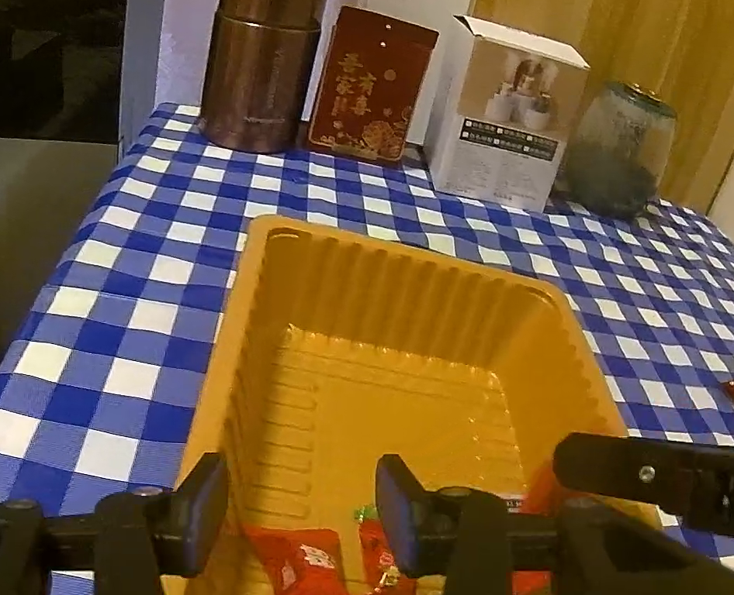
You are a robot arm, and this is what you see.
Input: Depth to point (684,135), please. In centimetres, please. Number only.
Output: 77.6
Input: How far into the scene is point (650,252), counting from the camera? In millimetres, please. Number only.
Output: 656
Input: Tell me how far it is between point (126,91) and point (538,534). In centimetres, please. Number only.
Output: 82.1
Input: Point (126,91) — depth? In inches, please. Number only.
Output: 29.2
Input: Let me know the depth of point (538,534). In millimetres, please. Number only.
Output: 90
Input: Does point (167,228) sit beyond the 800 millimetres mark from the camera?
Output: no
